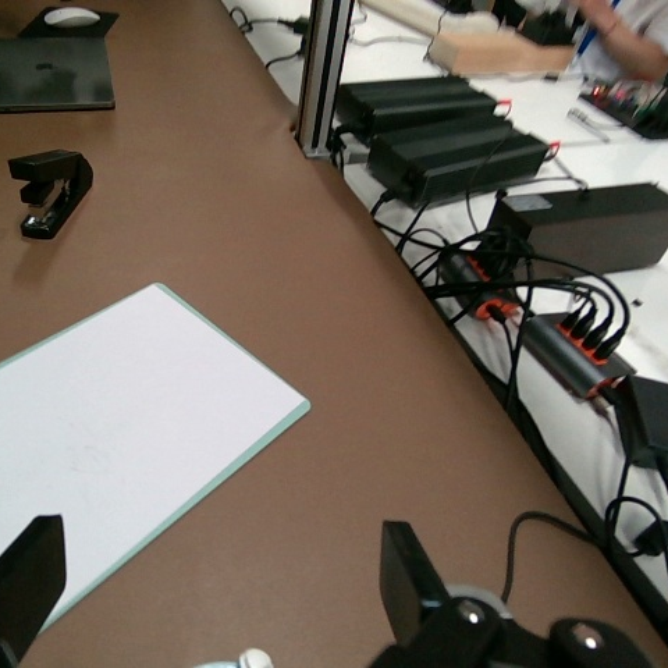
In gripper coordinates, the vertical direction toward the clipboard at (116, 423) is down.
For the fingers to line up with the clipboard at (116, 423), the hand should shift 4.3in left.
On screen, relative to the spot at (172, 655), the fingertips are higher.
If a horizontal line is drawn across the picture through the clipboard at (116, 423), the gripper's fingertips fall below it.
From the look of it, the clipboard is 17.5in from the camera.
